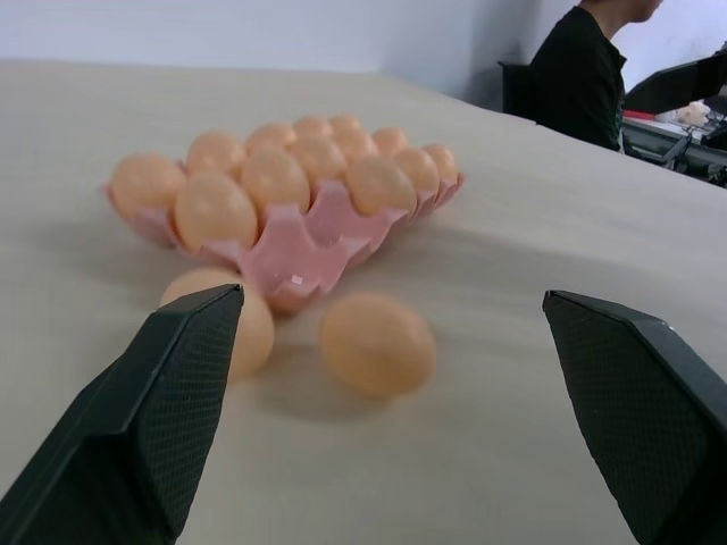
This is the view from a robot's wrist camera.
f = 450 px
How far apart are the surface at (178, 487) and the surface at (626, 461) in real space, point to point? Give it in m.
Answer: About 0.07 meters.
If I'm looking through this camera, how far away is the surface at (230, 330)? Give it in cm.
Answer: Somewhere near 10 centimeters.
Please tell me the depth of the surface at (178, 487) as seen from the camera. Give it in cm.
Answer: Approximately 7 centimeters.
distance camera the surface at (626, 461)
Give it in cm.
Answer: Roughly 7 centimeters.
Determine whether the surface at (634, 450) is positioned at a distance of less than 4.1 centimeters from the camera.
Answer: Nope
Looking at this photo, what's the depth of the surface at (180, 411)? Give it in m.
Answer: Roughly 0.07 meters.
